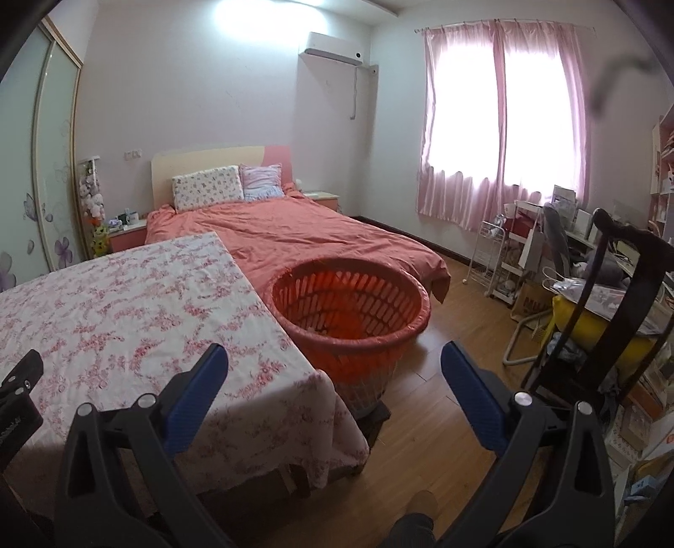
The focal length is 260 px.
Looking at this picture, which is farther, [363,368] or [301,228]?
[301,228]

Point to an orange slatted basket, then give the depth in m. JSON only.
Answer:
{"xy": [349, 312], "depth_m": 0.590}

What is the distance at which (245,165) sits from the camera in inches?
92.73

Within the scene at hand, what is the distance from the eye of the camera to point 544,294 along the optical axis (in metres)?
1.355

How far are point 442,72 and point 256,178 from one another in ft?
7.531

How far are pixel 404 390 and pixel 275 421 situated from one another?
989 millimetres

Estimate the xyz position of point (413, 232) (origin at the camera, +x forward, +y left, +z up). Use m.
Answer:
(2.924, -0.920, 0.511)

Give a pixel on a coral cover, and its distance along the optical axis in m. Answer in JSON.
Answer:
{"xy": [303, 232], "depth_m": 1.550}

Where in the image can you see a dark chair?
[623, 295]

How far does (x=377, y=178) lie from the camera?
3.174m

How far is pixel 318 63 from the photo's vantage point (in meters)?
2.342

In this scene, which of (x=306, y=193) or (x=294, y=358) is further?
(x=306, y=193)

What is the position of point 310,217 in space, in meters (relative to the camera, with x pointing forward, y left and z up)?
(1.847, 0.180, 0.419)

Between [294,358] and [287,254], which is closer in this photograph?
[294,358]

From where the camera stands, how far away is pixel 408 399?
3.372 feet

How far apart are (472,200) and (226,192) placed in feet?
7.532

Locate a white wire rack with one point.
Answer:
(493, 261)

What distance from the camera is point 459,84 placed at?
1845 millimetres

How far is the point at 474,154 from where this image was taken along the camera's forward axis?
2.020 m

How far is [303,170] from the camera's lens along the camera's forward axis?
2.873 m

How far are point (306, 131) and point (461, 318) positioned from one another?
2546 millimetres
